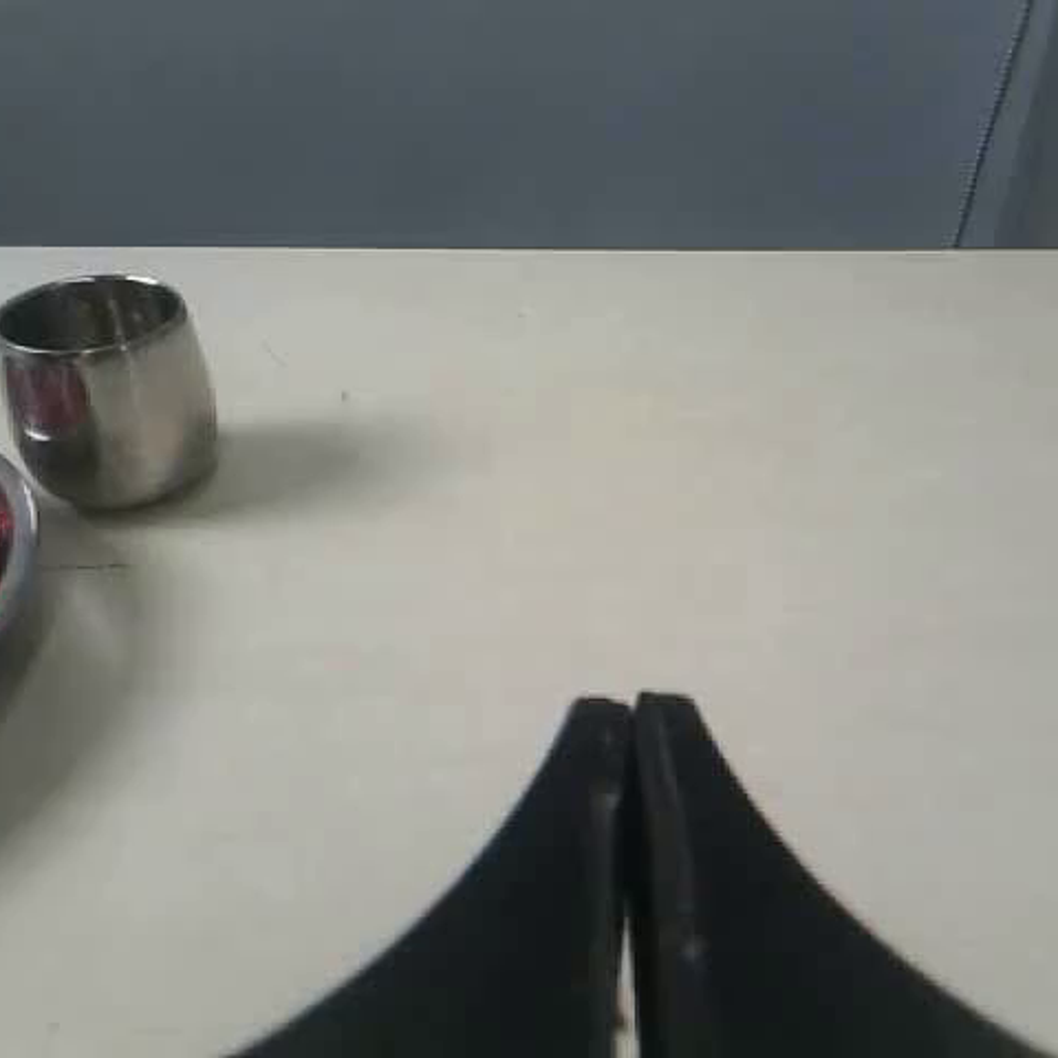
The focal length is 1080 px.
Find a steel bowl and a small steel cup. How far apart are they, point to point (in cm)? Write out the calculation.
Steel bowl: pixel (3, 598), depth ≈ 33.1 cm
Small steel cup: pixel (106, 391), depth ≈ 39.9 cm
Gap in the image plane ≈ 6.8 cm
Depth gap = 39.9 - 33.1 = 6.8 cm
Total distance = √(gap in the image plane² + depth gap²) = √(6.8² + 6.8²) = 9.6 cm
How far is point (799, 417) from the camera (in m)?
0.509
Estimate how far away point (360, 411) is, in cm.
49.6
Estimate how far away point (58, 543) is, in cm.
41.2
